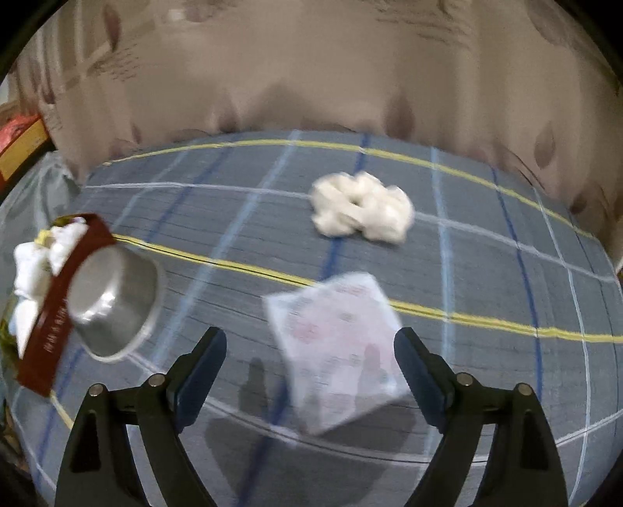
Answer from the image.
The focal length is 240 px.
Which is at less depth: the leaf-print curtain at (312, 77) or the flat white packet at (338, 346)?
The nearer one is the flat white packet.
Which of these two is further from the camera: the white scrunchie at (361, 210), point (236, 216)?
point (236, 216)
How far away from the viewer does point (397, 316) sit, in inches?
The depth is 6.5 in.
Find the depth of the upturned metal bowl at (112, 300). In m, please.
I'd estimate 0.142 m.
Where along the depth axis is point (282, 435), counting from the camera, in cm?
Somewhere near 11.7 cm.
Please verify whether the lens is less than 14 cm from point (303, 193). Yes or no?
No.
